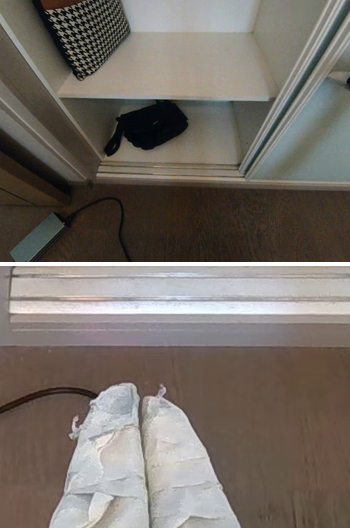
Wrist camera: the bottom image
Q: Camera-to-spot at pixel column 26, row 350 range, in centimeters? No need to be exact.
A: 84 cm
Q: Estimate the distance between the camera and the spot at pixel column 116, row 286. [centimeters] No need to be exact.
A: 83 cm
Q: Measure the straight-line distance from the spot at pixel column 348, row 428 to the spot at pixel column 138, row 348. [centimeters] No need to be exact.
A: 32 cm
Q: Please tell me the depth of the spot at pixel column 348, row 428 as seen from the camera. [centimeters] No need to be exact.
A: 83 cm
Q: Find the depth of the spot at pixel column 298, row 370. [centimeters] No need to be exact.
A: 87 cm
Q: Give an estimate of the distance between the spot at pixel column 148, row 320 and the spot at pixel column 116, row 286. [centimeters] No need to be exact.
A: 7 cm
